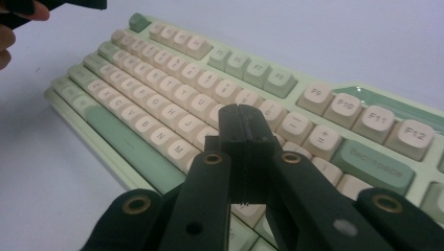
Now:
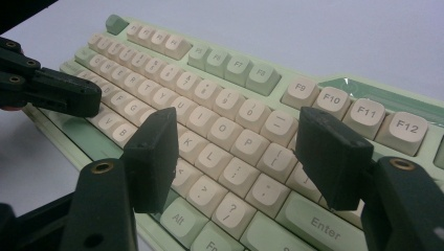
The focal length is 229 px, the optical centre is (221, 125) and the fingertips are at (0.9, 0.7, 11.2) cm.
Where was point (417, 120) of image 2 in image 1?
[424, 128]
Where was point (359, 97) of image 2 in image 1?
[370, 105]
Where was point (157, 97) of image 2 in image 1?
[178, 93]
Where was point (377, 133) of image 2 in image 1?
[386, 138]
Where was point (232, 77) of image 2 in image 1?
[251, 79]
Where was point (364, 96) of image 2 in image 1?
[375, 104]
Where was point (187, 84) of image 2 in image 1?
[208, 82]
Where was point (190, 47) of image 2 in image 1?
[210, 48]
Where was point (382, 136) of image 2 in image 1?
[391, 141]
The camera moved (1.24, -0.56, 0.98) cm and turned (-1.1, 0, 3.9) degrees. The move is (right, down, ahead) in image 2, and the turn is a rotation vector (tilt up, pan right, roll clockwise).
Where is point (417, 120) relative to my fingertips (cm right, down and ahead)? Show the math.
Match in image 1: (424, 128)
Lens distortion: small
Without the rotation = (424, 128) rotated by (1.1, 0, -3.9) degrees = (424, 110)
Shift in y = 110 - 120 = -10 px
Pixels from centre = 110 - 125 = -15 px
Depth = (focal length * move down - pixels from centre * move ahead) / shift = (229 * (-0.56) - (-15) * 0.98) / (-10) = (-128.24 - (-14.7)) / (-10) = -113.54 / (-10) = 11.4 cm
Right of the camera = (x - centre x) * depth / focal length = (417 - 221) * 11.4 / 229 = 9.8 cm
Down from the camera = (y - centre y) * depth / focal length = (120 - 125) * 11.4 / 229 = -0.2 cm
From the fingertips = (right, down, depth) - fingertips = (9.8, -0.2, 11.4) - (0.9, 0.7, 11.2) = (8.9, -0.9, 0.2) cm
Between the fingers? no
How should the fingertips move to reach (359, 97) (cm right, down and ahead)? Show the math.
Match in image 1: (370, 105)
Lens distortion: small
Without the rotation = (370, 105) rotated by (1.1, 0, -3.9) degrees = (368, 90)
Shift in x = 368 - 359 = 9 px, too small to triangulate
Depth: about 13.5 cm
Right of the camera = (x - centre x) * depth / focal length = (359 - 221) * 13.5 / 229 = 8.1 cm
Down from the camera = (y - centre y) * depth / focal length = (97 - 125) * 13.5 / 229 = -1.7 cm
From the fingertips = (right, down, depth) - fingertips = (8.1, -1.7, 13.5) - (0.9, 0.7, 11.2) = (7.2, -2.4, 2.3) cm
Between the fingers? no
